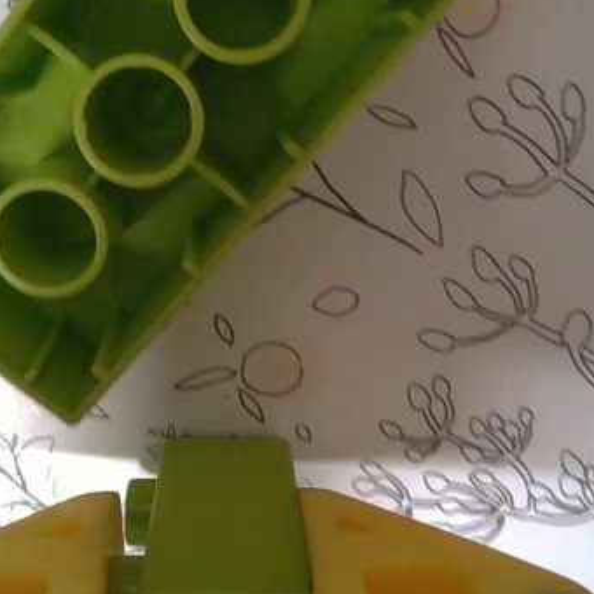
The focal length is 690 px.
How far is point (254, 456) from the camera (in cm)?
9.7
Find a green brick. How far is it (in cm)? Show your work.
Pixel: (224, 572)
Edge pixels: (144, 561), (306, 561)
Apparent size = 306 - 144 = 162 px
Physical size ≈ 1.8 cm
Distance from the camera = focal length * physical size / apparent size = 690 * 1.8 / 162 = 7.7 cm
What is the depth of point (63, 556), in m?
0.073
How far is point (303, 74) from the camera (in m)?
0.079
